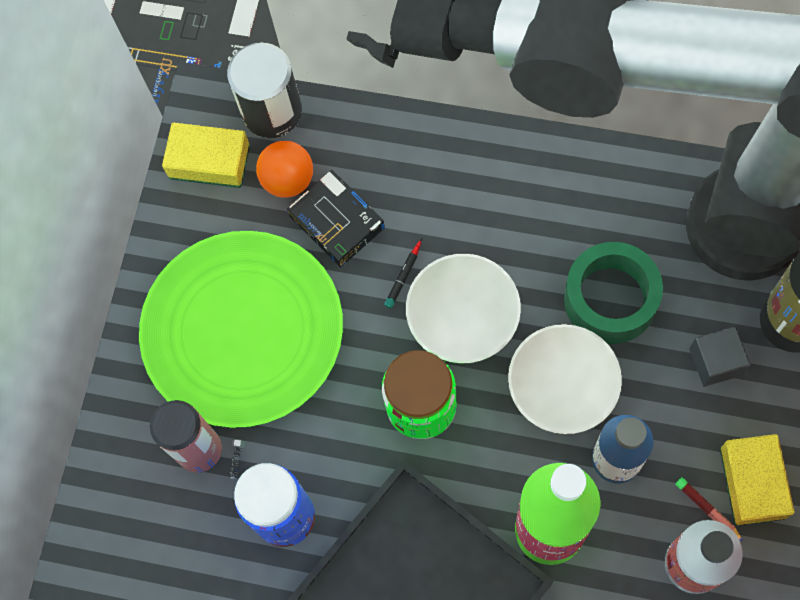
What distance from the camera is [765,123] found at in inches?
50.98

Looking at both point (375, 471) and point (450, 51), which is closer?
point (450, 51)

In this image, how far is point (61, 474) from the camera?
170.5 centimetres

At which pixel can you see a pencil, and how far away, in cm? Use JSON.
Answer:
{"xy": [704, 504], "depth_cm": 144.2}

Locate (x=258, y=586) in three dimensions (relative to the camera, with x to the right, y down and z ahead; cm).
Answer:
(-15.5, 31.3, 145.0)

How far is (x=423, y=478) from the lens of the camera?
1462 millimetres

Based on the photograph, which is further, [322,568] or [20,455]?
[20,455]

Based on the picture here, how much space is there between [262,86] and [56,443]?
0.528 metres

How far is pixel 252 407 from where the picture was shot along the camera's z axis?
1499mm

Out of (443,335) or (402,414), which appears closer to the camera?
(402,414)

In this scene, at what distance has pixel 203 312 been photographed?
1.546m

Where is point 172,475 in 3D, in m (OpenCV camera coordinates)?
(-0.256, 0.197, 1.493)

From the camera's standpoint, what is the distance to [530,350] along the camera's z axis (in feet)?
4.899

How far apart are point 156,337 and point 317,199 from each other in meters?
0.246

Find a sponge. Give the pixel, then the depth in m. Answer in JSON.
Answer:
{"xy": [206, 155], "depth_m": 1.569}

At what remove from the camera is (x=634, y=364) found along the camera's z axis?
1.504 metres

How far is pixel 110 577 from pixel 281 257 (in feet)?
1.342

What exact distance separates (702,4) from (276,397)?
840 mm

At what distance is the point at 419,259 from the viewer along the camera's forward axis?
5.107ft
